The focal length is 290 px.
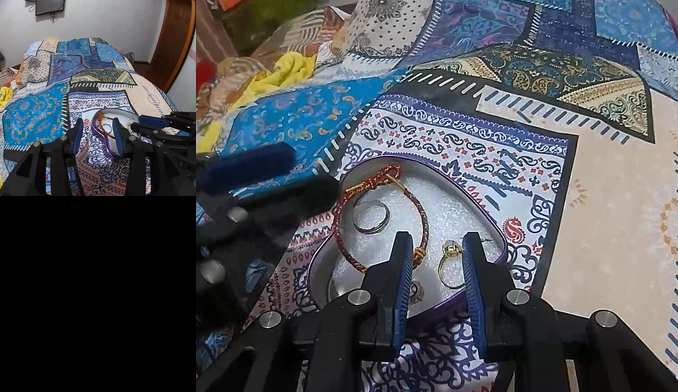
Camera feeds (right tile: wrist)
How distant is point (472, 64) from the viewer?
248 mm

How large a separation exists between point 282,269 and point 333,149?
4.09 inches

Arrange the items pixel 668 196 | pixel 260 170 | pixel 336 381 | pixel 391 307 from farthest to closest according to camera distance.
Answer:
pixel 668 196, pixel 260 170, pixel 391 307, pixel 336 381

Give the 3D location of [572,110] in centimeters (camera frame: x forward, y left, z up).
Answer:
(21.7, -11.4, 6.9)

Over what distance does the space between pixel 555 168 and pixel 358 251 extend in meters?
0.141

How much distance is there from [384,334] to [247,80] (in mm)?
978

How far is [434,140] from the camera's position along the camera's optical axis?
0.217m

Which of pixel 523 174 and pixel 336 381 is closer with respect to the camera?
pixel 336 381

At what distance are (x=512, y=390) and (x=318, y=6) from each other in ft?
6.732

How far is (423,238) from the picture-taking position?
15.4cm

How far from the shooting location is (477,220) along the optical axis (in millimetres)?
152

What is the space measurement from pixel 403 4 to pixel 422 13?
50 millimetres

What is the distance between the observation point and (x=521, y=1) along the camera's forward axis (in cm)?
48.6

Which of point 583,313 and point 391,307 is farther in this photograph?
point 583,313

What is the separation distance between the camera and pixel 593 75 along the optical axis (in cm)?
23.4

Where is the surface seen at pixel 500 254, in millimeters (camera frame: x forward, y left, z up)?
(135, -30, -28)

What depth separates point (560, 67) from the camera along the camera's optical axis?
0.792 ft

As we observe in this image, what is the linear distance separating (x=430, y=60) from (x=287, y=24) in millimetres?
1019

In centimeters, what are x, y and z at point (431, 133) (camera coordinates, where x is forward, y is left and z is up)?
(22.2, 0.4, 4.8)

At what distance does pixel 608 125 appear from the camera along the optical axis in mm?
208

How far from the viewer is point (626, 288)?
5.66 inches

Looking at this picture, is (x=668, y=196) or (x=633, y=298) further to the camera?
(x=668, y=196)

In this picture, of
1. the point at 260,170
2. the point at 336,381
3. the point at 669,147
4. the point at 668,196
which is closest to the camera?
the point at 336,381
